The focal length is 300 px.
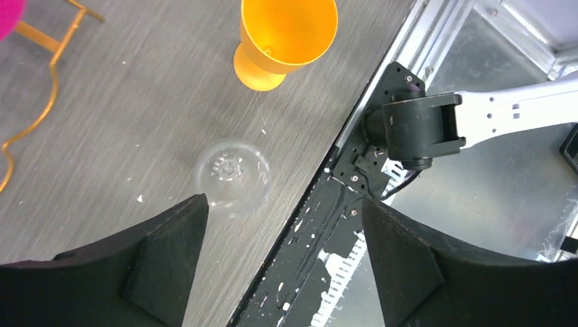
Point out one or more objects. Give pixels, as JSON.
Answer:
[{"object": "wine glass rack", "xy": [41, 37]}]

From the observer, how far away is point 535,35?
505 mm

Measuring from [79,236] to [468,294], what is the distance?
43.7 cm

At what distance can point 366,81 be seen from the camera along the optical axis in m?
0.444

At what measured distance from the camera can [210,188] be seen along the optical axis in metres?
0.399

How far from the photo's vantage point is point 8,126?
0.341 m

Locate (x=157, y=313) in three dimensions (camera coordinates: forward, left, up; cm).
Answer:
(9.3, 4.2, -4.7)

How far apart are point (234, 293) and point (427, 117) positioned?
346 millimetres

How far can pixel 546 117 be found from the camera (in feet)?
1.034

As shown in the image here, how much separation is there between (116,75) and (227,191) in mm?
201

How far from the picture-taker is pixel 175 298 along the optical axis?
10.7cm

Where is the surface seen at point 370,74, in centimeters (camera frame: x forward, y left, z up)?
(44.4, -12.3, 13.6)

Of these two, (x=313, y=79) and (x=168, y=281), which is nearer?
(x=168, y=281)

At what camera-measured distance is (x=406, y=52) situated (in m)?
0.454

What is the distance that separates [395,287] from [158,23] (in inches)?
15.79

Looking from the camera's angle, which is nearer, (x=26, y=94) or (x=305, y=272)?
(x=26, y=94)

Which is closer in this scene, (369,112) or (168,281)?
(168,281)

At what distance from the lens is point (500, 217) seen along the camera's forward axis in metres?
0.526
